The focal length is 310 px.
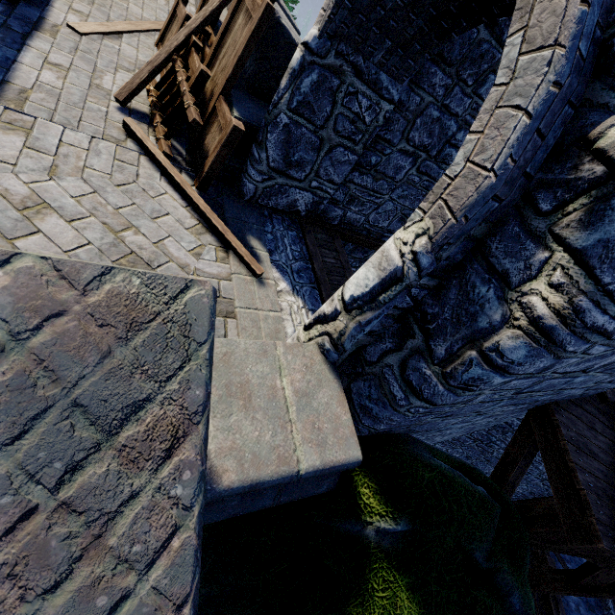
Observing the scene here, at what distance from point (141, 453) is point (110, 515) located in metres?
0.17

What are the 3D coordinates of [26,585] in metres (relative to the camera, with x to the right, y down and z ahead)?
(-0.72, 0.71, 0.79)

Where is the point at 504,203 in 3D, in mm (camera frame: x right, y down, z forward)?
(1091, -579, 1707)

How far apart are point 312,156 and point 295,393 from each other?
12.2ft

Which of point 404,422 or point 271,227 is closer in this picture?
point 404,422

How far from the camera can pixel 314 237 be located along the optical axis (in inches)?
218

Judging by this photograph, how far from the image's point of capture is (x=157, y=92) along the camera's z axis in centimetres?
520

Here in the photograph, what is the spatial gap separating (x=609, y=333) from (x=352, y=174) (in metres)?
4.45

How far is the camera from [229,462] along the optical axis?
1791mm

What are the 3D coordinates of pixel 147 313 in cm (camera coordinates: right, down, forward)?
(-54, 2, 104)

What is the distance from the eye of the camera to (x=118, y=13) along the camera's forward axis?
6.29 m

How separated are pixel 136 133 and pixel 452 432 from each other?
22.3 feet

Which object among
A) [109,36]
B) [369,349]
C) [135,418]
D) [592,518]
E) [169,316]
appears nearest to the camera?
[135,418]

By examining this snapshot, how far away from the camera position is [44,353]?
2.89 ft

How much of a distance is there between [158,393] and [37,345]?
1.17 feet

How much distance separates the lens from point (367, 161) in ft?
16.6

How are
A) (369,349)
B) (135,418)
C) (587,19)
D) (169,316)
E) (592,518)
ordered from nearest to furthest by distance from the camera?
(135,418)
(169,316)
(587,19)
(369,349)
(592,518)

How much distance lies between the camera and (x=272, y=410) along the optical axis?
2109mm

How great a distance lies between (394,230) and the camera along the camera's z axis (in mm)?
6625

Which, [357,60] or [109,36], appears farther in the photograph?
[109,36]

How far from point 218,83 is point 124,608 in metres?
5.66

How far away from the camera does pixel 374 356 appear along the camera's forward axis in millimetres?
2504

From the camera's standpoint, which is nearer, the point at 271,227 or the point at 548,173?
the point at 548,173
